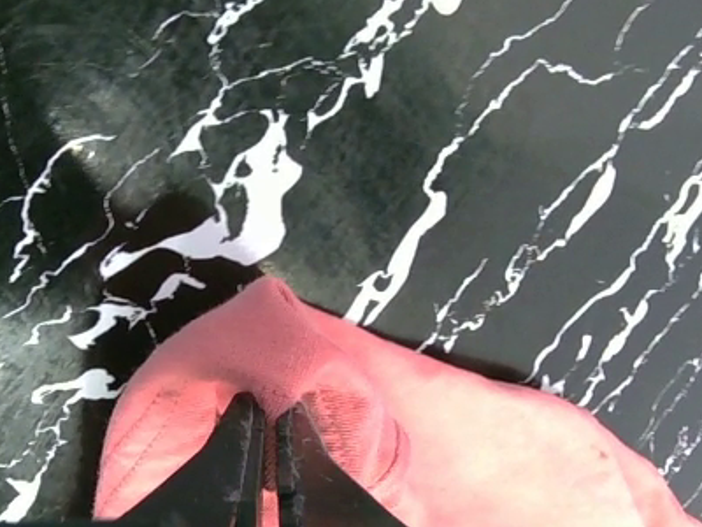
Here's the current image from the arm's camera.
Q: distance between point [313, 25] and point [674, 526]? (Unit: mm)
Roughly 304 mm.

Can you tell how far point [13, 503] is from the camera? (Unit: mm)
Roughly 170 mm.

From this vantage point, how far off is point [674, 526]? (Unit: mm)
Roughly 340 mm.

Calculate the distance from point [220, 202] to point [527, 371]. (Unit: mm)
Roughly 149 mm.

